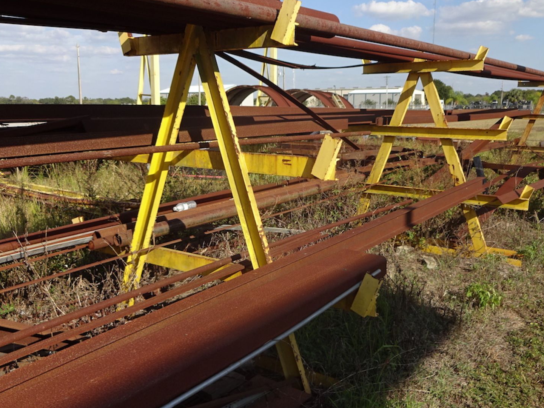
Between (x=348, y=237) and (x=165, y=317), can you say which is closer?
(x=165, y=317)

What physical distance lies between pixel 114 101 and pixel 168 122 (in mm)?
68260

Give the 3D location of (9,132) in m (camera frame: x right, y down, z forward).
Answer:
(-1.23, -0.34, 2.29)

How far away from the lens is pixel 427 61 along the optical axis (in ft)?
15.0

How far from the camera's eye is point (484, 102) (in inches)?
2741

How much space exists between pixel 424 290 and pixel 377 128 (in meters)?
1.63

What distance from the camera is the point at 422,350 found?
10.5 feet

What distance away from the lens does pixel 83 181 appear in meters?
6.80

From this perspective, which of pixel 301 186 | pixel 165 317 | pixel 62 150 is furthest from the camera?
pixel 301 186

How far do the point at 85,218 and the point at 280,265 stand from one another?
3416 millimetres

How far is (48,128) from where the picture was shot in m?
2.43

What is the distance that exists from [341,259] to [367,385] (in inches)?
30.0

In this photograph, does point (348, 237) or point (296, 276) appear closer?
point (296, 276)

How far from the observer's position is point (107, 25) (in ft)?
8.83

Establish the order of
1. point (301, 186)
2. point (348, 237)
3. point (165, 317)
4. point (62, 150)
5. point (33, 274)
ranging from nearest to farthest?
point (165, 317)
point (62, 150)
point (348, 237)
point (33, 274)
point (301, 186)

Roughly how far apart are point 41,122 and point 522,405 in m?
3.44

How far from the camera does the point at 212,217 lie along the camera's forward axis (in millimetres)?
3649

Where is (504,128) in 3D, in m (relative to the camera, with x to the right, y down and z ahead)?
(2.02, -0.66, 4.27)

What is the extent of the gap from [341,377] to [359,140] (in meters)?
7.59

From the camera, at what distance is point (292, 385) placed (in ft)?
8.63

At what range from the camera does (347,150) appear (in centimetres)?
759

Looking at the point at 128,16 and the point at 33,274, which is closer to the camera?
the point at 128,16

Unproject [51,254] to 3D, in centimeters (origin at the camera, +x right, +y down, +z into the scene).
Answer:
(-134, 31, 298)
